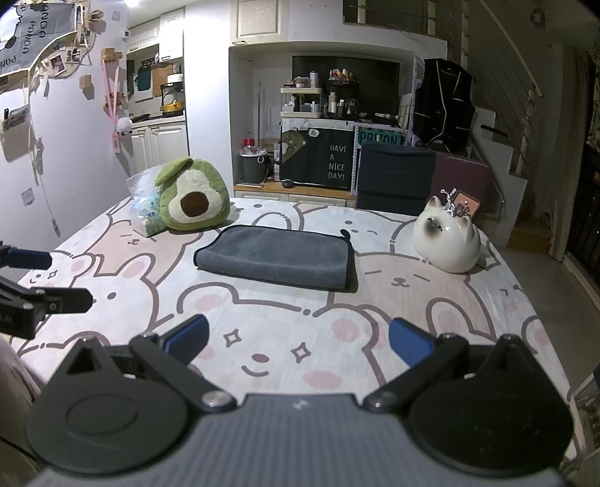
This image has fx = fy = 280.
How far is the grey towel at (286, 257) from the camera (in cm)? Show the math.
Real size ≈ 30.5 cm
Endpoints: (195, 253), (353, 260)
Size in the image = sqrt((353 - 195)^2 + (260 - 253)^2) = 158 px
Depth = focal length * real size / size in the image = 280 * 30.5 / 158 = 54.1 cm
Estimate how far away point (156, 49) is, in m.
1.960
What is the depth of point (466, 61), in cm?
143.0
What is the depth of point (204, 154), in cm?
226.9
